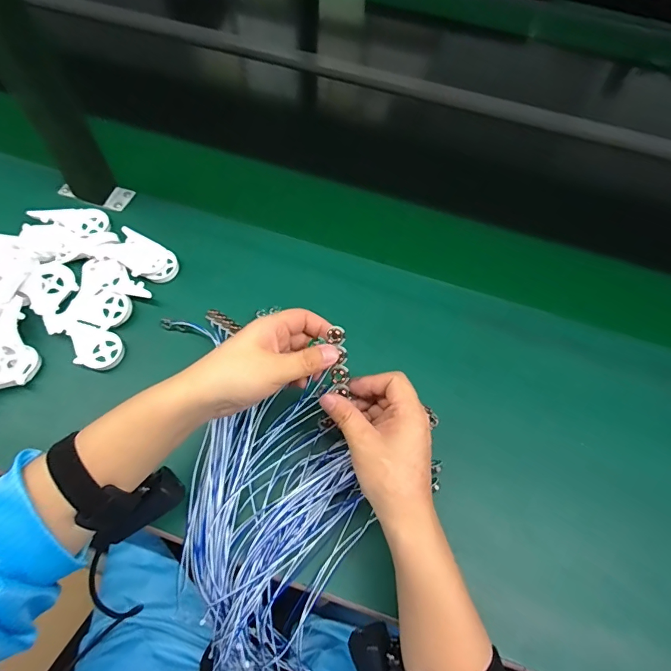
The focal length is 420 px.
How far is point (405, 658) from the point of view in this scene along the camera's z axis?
0.32m

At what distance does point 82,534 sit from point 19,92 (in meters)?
0.49

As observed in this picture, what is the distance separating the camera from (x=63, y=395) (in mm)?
471

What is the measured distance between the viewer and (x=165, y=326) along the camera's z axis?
19.60 inches

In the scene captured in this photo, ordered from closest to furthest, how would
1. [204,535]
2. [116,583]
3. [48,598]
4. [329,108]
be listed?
[48,598] → [204,535] → [116,583] → [329,108]

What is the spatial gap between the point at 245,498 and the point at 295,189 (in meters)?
0.46

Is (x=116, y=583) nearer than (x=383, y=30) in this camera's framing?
Yes

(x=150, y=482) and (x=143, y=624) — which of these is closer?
(x=150, y=482)

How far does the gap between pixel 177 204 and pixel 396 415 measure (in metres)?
0.49

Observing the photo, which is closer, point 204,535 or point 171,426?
point 171,426

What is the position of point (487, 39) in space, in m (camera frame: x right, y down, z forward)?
(0.418, -0.814, 1.150)

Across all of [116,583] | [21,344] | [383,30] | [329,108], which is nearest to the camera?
[21,344]

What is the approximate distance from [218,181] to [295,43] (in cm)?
82.3

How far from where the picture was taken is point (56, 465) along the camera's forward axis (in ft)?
1.03

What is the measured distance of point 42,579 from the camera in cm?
30.3

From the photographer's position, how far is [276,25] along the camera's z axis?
1135mm

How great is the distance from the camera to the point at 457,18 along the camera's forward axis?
1.12m

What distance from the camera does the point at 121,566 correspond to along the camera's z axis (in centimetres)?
55.2

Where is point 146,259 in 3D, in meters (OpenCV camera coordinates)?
(-0.241, -0.097, 0.533)

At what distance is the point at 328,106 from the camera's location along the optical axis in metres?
1.33

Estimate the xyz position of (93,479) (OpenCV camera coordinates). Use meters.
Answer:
(-0.178, 0.106, 0.308)

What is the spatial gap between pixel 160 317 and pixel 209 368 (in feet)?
0.68

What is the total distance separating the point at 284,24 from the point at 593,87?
0.87 m
